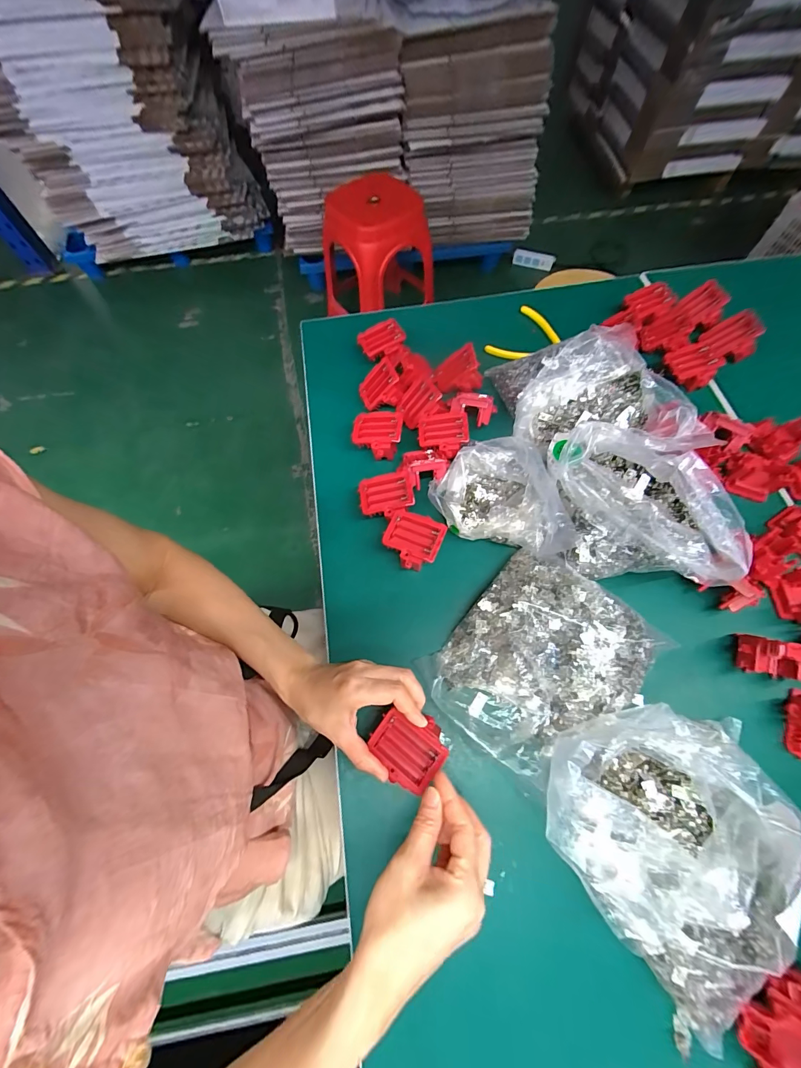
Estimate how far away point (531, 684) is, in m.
0.36
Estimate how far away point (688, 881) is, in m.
0.26
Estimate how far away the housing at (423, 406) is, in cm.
52.6
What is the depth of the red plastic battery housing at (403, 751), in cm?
35.0
